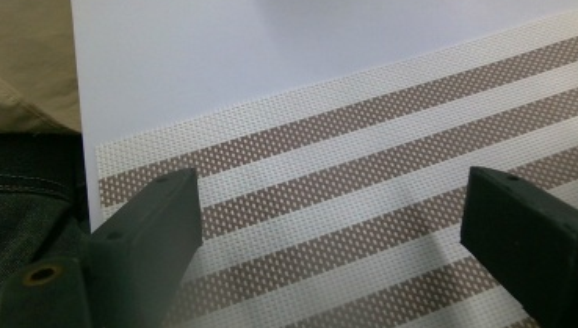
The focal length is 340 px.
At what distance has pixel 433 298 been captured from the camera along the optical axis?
109 mm

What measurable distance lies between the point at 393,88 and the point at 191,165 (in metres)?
0.087

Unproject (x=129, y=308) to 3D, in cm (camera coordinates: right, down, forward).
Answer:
(-3.0, 2.7, 6.5)

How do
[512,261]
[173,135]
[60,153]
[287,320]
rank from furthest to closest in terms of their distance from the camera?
1. [60,153]
2. [173,135]
3. [287,320]
4. [512,261]

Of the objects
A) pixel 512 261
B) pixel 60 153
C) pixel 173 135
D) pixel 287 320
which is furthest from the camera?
pixel 60 153

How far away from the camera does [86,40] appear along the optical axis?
0.157 m

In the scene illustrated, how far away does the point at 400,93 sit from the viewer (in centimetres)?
14.0

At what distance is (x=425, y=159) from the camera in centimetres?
12.8

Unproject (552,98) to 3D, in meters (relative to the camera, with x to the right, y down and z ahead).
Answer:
(0.110, -0.027, 0.137)

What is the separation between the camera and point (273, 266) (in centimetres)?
11.5

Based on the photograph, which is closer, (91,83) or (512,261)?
(512,261)

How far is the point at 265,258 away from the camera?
116mm

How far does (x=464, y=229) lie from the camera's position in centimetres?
9.4

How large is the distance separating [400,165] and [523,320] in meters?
0.064

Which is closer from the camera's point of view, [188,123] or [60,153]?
[188,123]

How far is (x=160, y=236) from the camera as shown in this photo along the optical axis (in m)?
0.074

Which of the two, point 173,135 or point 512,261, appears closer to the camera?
point 512,261

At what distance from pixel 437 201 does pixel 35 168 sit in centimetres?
22.8

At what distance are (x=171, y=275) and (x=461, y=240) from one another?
9.2cm

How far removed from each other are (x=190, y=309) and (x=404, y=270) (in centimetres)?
7.2

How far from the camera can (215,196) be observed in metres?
0.125

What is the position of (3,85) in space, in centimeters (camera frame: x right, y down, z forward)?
(-13.0, -3.6, 15.9)
